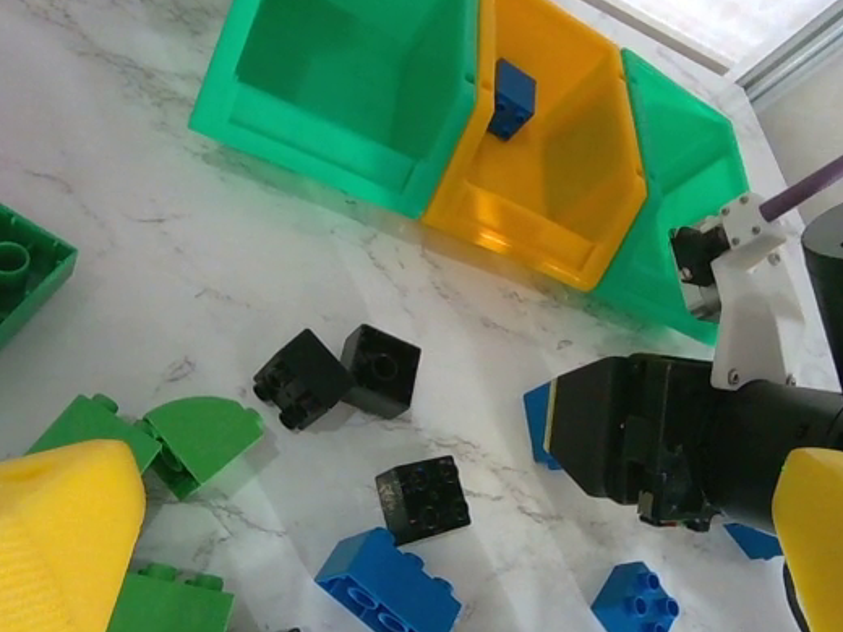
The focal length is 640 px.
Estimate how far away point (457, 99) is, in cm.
31.5
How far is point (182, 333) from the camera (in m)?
0.267
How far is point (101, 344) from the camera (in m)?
0.247
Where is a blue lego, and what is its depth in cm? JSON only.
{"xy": [509, 98], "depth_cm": 42.0}
